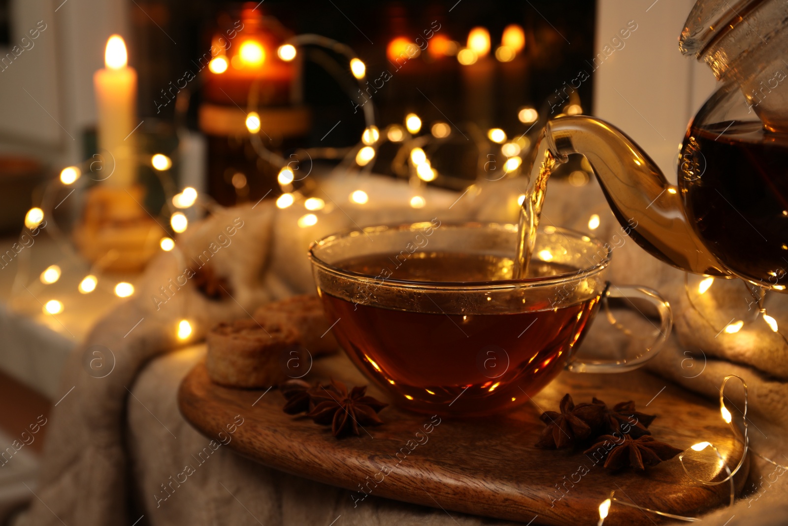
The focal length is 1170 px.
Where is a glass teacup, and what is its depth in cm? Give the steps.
Position in the image: (467, 311)
Endpoints: (322, 299), (669, 324)
Size in the image = sqrt((669 - 322)^2 + (324 - 299)^2) = 348 px
Physical size: about 11.7 cm
Depth = focal length * physical size / size in the image = 1170 * 11.7 / 348 = 39.3 cm
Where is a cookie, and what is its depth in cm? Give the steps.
Position in the image: (254, 353)
Endpoints: (207, 355), (306, 352)
Size in the image = sqrt((306 - 207)^2 + (355 - 352)^2) = 99 px
Physical size: about 3.7 cm
Depth = focal length * physical size / size in the image = 1170 * 3.7 / 99 = 43.7 cm
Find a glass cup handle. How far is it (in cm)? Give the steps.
Position in the image: (650, 349)
Endpoints: (600, 371), (659, 293)
Size in the image = sqrt((659 - 600)^2 + (371 - 293)^2) = 98 px
Physical size: about 3.4 cm
Depth = focal length * physical size / size in the image = 1170 * 3.4 / 98 = 40.6 cm
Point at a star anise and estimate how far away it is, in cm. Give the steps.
Position in the image: (632, 451)
Endpoints: (585, 451), (680, 452)
Size in the image = sqrt((680 - 585)^2 + (452 - 451)^2) = 95 px
Physical size: about 3.0 cm
Depth = focal length * physical size / size in the image = 1170 * 3.0 / 95 = 36.9 cm
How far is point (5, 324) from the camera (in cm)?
71.7
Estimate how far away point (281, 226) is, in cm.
53.6
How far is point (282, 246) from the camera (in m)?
0.536
